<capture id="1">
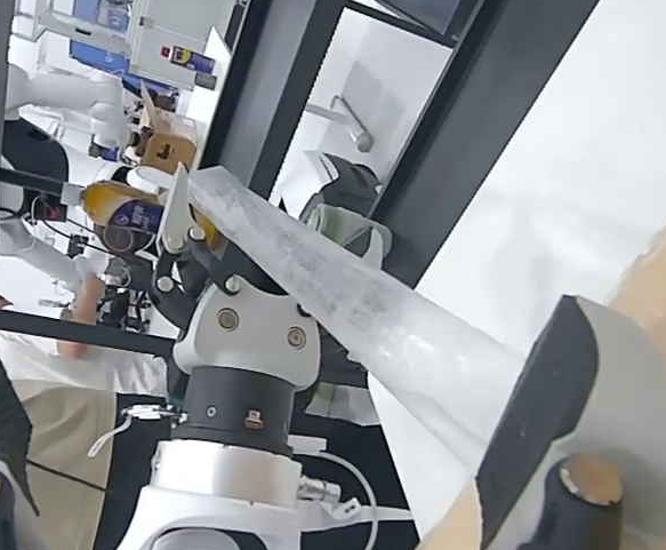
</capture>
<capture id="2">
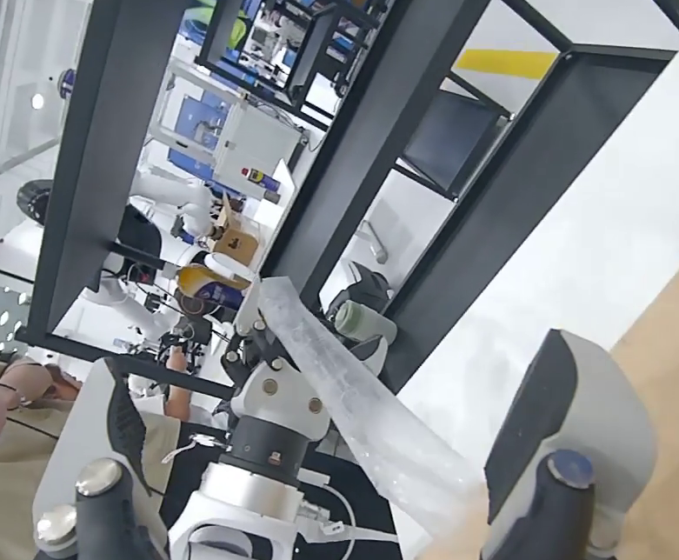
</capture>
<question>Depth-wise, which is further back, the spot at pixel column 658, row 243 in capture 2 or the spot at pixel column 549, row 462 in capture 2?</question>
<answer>the spot at pixel column 658, row 243 in capture 2</answer>
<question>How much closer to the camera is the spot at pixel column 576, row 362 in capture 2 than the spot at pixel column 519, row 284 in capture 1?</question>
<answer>12.5 in</answer>
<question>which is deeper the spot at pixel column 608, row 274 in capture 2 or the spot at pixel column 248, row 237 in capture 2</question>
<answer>the spot at pixel column 248, row 237 in capture 2</answer>
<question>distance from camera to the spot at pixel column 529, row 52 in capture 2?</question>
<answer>60.2 in</answer>
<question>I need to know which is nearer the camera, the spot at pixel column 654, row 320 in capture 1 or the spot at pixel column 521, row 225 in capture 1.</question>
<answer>the spot at pixel column 654, row 320 in capture 1</answer>
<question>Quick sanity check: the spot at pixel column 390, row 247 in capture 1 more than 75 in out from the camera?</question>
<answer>no</answer>
